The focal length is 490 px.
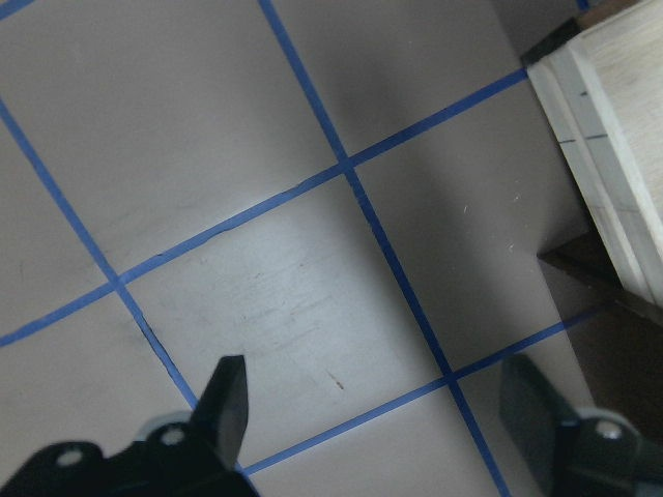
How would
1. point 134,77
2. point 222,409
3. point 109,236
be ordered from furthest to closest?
point 109,236 → point 134,77 → point 222,409

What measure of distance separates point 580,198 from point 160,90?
1.266ft

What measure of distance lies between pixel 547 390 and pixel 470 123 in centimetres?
34.7

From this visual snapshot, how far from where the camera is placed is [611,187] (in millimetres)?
297

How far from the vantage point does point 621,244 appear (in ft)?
1.045

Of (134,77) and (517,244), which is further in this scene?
(517,244)

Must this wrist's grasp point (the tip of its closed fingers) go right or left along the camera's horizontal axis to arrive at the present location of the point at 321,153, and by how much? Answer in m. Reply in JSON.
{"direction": "left", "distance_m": 0.028}

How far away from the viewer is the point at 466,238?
0.451 metres

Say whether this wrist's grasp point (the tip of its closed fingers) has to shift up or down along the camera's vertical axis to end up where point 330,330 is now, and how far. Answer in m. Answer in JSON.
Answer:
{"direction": "down", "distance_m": 0.042}

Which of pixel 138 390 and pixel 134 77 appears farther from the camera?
pixel 138 390

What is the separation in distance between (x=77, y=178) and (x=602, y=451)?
1.453 feet

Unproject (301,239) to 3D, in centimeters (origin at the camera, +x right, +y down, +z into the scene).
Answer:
(-3.5, -0.7, 44.4)

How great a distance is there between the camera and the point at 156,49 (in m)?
0.401

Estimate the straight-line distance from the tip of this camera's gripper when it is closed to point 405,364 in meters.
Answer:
0.331

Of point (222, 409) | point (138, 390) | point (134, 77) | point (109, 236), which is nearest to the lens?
point (222, 409)

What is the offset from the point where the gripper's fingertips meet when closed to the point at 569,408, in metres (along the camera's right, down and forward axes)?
(0.041, -0.001, -0.047)

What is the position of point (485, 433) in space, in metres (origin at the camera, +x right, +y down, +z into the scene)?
(0.150, 0.192, 0.499)

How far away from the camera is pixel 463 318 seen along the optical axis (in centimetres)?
46.9

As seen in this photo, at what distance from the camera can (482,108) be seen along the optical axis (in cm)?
42.5

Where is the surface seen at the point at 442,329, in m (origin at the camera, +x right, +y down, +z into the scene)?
(0.100, 0.080, 0.470)

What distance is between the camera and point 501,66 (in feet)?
1.369

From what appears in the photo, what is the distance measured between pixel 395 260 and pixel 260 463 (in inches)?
9.88

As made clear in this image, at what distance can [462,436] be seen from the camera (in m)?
0.498

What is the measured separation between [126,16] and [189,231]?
0.184 m

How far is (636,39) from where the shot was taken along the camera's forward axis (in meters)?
0.314

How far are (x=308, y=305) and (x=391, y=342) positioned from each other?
0.089 metres

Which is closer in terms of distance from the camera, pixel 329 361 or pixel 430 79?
pixel 430 79
